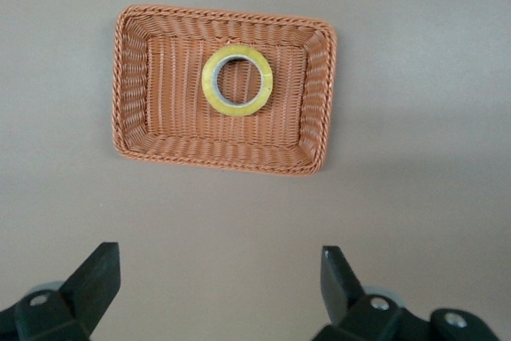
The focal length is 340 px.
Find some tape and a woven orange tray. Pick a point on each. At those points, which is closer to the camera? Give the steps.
Tape: pixel (228, 53), depth ≈ 54.5 cm
Woven orange tray: pixel (164, 118), depth ≈ 60.9 cm
Compare the depths: 54.5 < 60.9
Answer: tape
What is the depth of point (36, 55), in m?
0.606
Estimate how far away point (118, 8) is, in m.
0.590
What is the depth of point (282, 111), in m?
0.599
